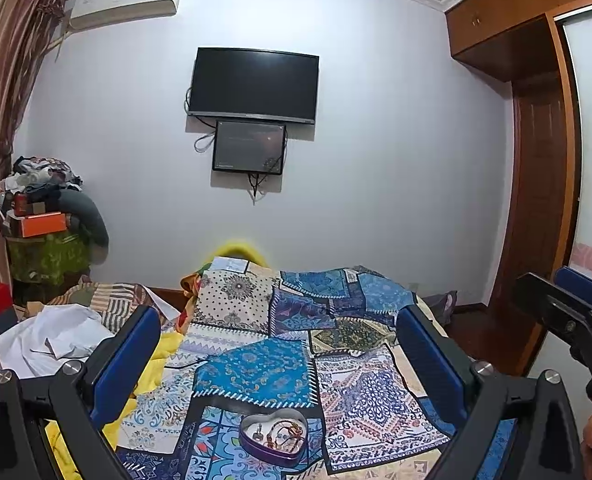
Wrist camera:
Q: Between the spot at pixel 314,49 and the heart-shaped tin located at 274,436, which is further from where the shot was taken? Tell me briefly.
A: The spot at pixel 314,49 is more distant.
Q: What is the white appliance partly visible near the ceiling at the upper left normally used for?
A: Cooling the air in a room
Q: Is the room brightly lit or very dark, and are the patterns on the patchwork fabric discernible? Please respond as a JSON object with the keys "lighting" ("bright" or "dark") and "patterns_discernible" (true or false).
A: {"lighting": "bright", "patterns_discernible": true}
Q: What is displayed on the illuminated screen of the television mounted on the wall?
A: The television screen is not illuminated; it is dark and displays nothing.
